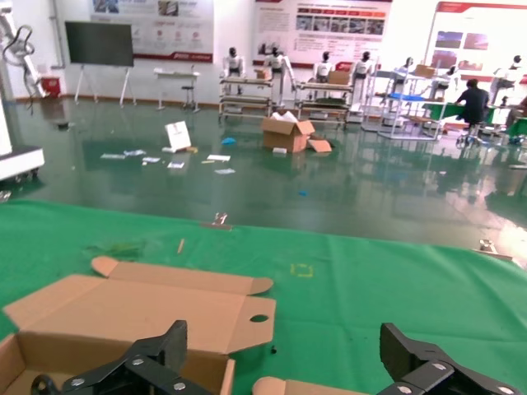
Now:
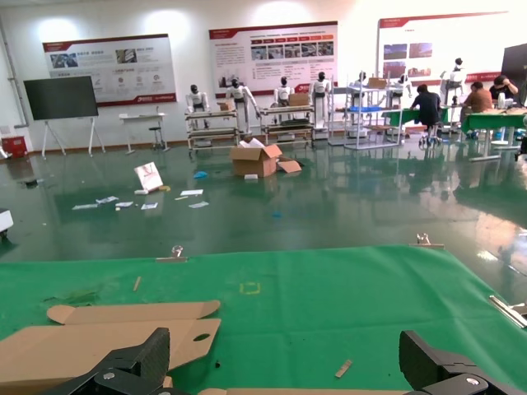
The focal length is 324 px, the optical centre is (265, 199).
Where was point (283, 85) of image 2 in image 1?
[324, 61]
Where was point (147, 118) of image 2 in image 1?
[181, 76]
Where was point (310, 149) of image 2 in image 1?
[341, 131]
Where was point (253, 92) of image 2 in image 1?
[292, 63]
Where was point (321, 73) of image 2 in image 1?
[366, 53]
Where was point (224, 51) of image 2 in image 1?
[268, 16]
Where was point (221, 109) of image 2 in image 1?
[257, 76]
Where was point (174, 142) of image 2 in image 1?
[204, 104]
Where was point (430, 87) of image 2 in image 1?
[480, 83]
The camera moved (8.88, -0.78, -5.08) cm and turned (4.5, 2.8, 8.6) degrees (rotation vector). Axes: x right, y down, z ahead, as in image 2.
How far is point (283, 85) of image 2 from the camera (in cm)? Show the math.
Match in image 1: (324, 61)
Lens distortion: small
With the camera's turn undone = (324, 61) rotated by (-4.5, -2.8, -8.6) degrees = (288, 85)
Parallax in x = 288 − 283 = 5 px, too small to triangulate
Estimated depth ≈ 647.2 cm
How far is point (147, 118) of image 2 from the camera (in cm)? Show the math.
Match in image 1: (181, 76)
Lens distortion: small
With the camera's turn undone = (181, 76) rotated by (-4.5, -2.8, -8.6) degrees = (151, 117)
Parallax in x = 151 − 147 = 4 px, too small to triangulate
Estimated depth ≈ 657.3 cm
